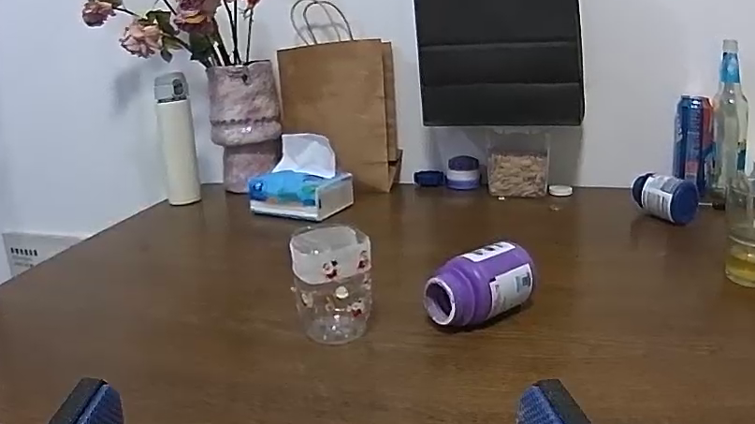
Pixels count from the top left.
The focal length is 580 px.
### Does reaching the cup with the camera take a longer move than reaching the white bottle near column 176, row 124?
no

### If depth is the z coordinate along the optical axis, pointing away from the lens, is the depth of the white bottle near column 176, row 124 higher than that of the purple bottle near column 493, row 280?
yes

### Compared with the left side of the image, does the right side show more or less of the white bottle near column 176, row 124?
less

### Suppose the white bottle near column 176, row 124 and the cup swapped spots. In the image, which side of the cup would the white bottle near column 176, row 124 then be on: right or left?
right

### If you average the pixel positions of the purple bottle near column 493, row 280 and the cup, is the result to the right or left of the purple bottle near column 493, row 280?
left

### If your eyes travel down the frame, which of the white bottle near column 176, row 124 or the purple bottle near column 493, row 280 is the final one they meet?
the purple bottle

